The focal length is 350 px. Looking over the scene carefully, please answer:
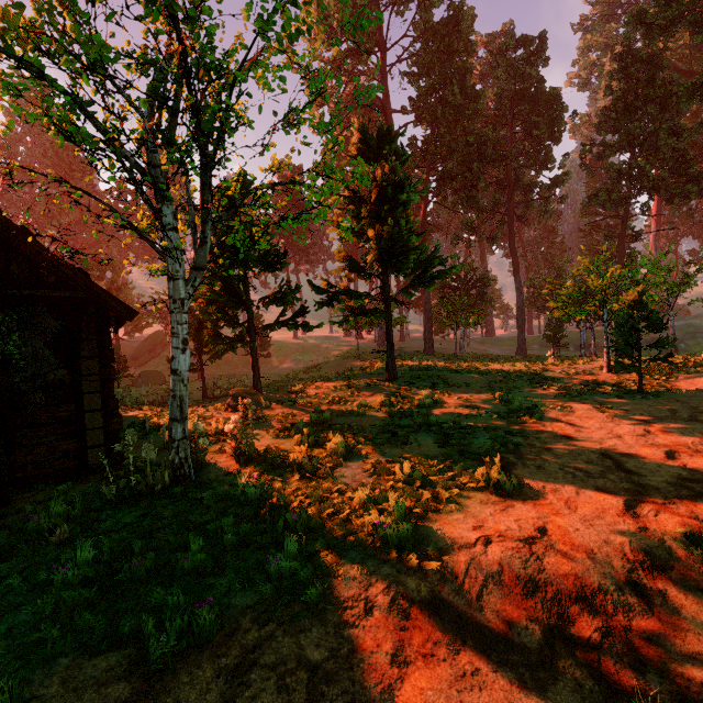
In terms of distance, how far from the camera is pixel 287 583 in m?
3.83

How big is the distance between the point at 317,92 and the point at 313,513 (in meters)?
6.67

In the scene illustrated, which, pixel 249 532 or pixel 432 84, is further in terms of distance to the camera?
pixel 432 84

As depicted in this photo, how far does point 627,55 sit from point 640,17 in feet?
14.1

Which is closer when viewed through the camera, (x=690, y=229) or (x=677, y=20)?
(x=677, y=20)

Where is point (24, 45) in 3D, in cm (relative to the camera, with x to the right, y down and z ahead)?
(-283, -265, 304)

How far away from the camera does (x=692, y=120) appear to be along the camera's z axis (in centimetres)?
4281

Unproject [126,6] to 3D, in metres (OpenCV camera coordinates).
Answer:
(-2.10, -3.23, 3.29)

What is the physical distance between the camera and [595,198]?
99.3 feet

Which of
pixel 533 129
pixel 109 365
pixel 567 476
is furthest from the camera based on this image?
pixel 533 129

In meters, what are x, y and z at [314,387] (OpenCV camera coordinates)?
(-1.63, 1.58, 15.53)

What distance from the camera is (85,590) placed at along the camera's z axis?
12.5 feet

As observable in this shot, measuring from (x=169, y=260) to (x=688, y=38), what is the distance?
6681 centimetres

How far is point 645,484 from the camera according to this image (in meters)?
5.91

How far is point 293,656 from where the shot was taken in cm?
314

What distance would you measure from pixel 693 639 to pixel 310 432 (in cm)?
753

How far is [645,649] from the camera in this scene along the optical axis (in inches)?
132

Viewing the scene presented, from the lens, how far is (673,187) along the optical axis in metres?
24.6

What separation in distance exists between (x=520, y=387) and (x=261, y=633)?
12782mm

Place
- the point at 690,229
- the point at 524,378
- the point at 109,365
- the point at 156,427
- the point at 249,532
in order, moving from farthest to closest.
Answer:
1. the point at 690,229
2. the point at 524,378
3. the point at 156,427
4. the point at 109,365
5. the point at 249,532

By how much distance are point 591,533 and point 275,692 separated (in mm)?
4218

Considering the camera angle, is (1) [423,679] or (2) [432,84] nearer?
(1) [423,679]

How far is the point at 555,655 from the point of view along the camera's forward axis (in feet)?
11.1
